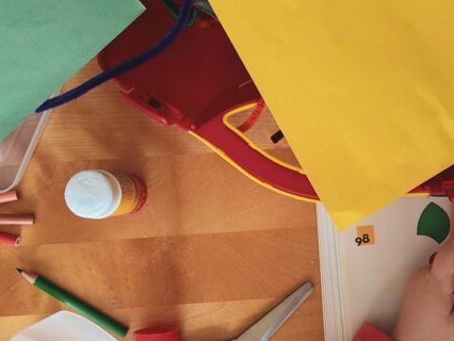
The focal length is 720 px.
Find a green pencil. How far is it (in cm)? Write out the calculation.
Location: (75, 304)
Edge pixels: (17, 270), (126, 334)
Apparent span = √((126 − 17)² + (334 − 270)²) = 126 px
Real span ≈ 8.5 cm
Distance from the camera = focal length × real span / apparent span = 720 × 8.5 / 126 = 48.6 cm
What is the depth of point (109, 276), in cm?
49.3
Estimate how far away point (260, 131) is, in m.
0.481
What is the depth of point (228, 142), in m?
0.474
